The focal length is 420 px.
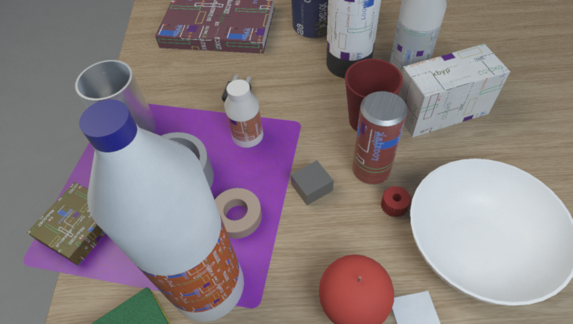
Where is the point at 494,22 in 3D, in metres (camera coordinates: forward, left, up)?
(0.761, -0.372, 0.250)

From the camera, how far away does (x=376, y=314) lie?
1.404ft

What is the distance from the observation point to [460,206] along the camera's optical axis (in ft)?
1.805

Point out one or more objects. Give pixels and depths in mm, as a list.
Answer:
- book (216, 25): 753 mm
- box (69, 226): 539 mm
- bottle (161, 212): 296 mm
- block (311, 182): 559 mm

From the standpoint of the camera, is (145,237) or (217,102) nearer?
(145,237)

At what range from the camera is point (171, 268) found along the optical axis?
1.157 ft

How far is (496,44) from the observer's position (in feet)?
2.391

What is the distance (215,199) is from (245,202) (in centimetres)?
4.0

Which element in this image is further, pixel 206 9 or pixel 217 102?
pixel 206 9

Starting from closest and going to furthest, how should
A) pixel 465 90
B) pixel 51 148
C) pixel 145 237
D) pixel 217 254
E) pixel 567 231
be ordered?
pixel 145 237
pixel 217 254
pixel 567 231
pixel 465 90
pixel 51 148

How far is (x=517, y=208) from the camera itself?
53.1 centimetres

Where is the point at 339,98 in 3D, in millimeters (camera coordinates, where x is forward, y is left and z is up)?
(676, -84, 101)

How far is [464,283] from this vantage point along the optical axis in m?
0.487

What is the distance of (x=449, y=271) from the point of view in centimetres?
49.8

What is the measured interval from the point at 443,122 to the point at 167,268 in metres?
0.448

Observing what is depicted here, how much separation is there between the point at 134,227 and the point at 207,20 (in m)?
0.557

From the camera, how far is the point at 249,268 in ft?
1.720

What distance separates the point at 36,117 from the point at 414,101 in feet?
5.797
